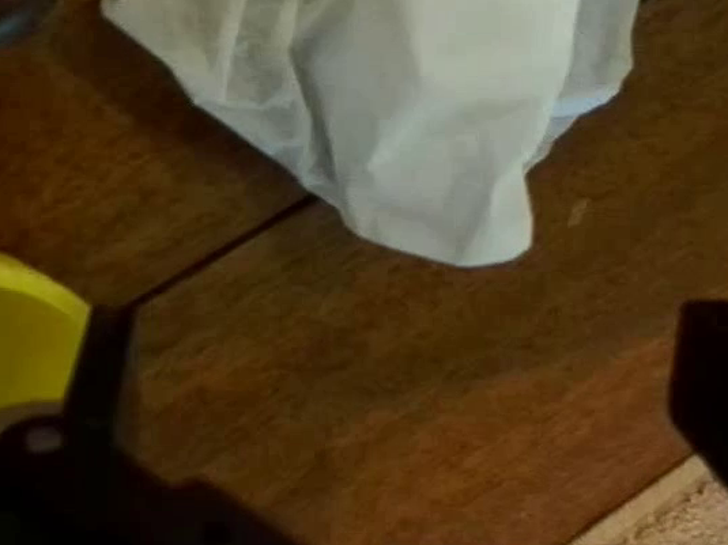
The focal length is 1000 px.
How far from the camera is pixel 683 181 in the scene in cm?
27.1

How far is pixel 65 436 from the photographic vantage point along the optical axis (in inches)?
4.49

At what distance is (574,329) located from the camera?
0.884 ft

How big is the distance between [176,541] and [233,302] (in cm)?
12.5

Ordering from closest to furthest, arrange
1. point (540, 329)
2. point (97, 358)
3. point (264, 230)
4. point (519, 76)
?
point (97, 358) < point (519, 76) < point (264, 230) < point (540, 329)

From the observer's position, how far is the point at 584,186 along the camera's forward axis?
0.834 feet

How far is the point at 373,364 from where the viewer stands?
23.9cm

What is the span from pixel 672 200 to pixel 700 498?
0.094 metres

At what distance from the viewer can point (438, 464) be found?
0.261 metres

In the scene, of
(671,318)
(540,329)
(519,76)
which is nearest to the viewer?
(519,76)

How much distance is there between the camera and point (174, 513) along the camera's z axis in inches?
3.71

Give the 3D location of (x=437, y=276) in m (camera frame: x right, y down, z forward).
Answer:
(0.017, 0.001, 0.240)

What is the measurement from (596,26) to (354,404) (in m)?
0.101

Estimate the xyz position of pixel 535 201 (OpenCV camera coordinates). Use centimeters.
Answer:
(4.0, -1.7, 24.8)

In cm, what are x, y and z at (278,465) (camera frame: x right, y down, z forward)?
(-2.0, 4.5, 23.5)

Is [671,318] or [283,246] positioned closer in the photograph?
[283,246]

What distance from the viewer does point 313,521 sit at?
9.71 inches

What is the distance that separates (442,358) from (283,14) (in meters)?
0.108

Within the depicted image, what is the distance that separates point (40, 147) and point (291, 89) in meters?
0.049

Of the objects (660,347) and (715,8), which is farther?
(660,347)

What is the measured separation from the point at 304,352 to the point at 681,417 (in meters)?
0.087

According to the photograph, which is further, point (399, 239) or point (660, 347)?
point (660, 347)

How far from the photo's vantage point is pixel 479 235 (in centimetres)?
17.9
